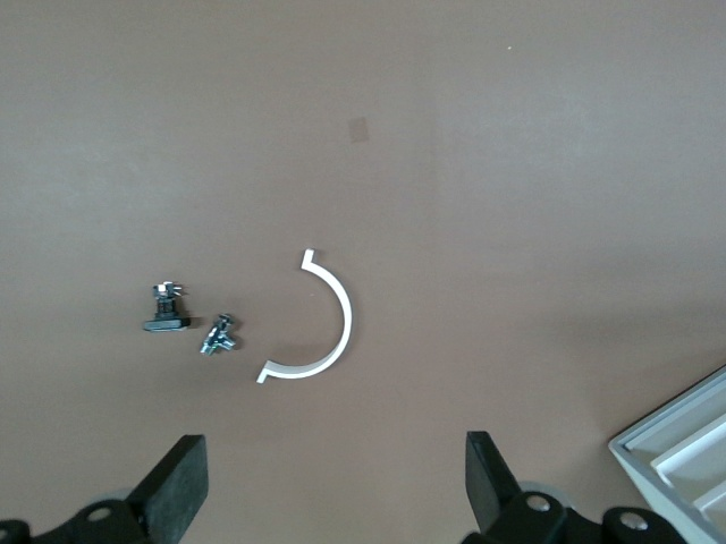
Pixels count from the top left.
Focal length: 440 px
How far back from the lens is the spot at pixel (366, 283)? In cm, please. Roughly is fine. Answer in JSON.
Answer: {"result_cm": 60}
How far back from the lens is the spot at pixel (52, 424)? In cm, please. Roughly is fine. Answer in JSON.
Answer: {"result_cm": 62}
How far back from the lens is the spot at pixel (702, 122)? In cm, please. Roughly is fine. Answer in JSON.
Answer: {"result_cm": 56}
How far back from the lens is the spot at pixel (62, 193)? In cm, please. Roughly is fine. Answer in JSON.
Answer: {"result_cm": 57}
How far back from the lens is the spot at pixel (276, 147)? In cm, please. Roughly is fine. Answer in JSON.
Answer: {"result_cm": 57}
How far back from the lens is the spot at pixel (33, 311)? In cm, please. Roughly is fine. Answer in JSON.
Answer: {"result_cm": 60}
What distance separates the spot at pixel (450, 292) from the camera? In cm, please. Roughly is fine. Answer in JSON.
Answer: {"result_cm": 60}
